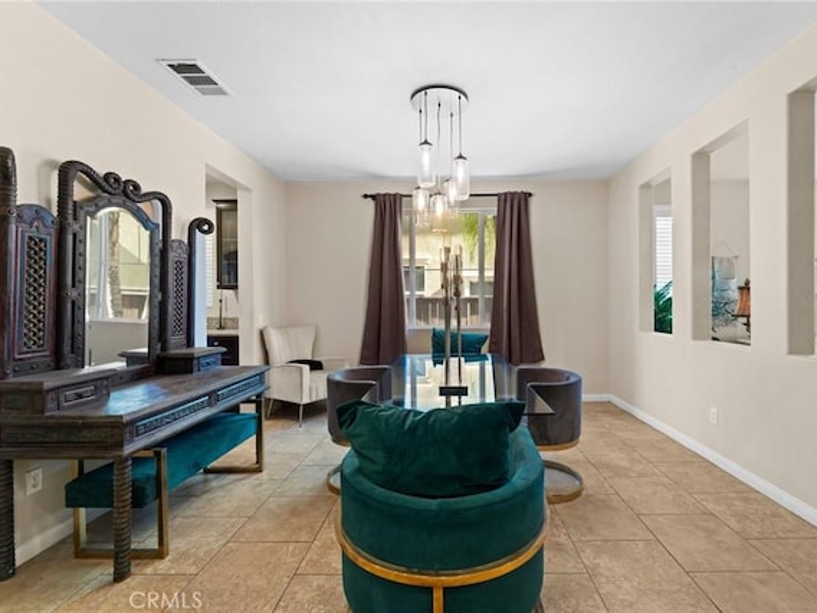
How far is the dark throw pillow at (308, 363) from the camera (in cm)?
473.4
